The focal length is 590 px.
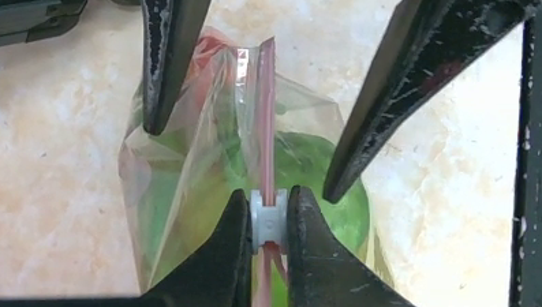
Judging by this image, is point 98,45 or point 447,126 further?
point 98,45

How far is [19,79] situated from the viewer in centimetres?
48.7

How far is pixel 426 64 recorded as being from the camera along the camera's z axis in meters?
0.135

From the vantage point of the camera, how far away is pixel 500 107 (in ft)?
1.422

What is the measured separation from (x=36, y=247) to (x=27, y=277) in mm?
23

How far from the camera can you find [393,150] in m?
0.438

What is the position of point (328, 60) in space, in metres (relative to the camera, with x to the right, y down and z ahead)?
(0.045, -0.073, 0.457)

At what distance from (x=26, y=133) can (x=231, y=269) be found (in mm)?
430

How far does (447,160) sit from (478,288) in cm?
9.2

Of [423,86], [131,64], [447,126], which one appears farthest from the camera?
[131,64]

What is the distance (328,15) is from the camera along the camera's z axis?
46.3 centimetres

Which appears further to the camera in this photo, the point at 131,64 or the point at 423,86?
the point at 131,64

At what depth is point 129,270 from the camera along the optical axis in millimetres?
447

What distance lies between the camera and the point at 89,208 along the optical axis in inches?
18.11

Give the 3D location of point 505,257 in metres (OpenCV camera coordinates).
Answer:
(0.165, 0.073, 0.416)

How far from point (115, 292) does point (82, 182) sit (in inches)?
3.51

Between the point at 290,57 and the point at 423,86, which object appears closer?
the point at 423,86

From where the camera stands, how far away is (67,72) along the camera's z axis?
0.482 meters

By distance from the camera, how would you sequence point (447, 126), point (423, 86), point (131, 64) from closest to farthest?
point (423, 86) < point (447, 126) < point (131, 64)

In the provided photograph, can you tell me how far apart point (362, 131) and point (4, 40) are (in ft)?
1.126

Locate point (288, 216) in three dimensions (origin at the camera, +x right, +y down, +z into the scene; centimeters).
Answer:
(0.4, 1.3, 12.5)

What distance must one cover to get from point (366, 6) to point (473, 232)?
0.190 metres

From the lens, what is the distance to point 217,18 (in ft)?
1.558
